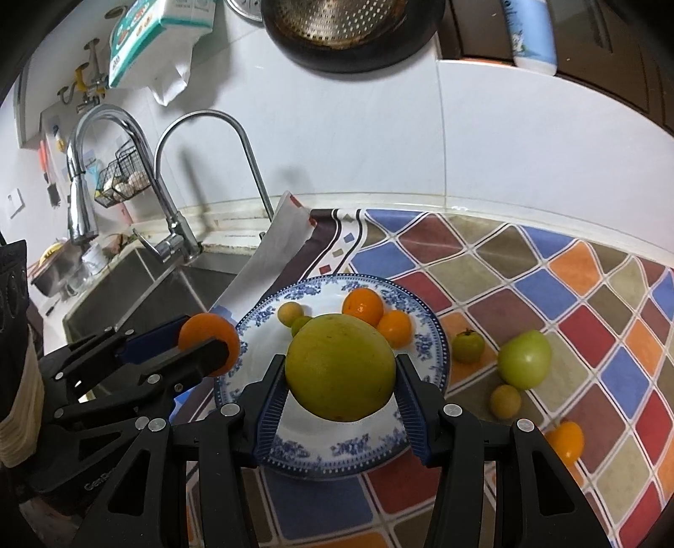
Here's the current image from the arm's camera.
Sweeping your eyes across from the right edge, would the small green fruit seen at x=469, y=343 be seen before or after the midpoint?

Before

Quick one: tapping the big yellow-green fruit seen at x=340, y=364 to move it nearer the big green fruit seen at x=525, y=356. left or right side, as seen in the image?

Left

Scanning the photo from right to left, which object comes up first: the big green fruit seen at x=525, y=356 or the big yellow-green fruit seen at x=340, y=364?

The big green fruit

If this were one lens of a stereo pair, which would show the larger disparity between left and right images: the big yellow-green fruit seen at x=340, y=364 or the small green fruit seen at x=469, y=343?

The big yellow-green fruit

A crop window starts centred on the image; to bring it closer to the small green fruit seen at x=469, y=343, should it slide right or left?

Right

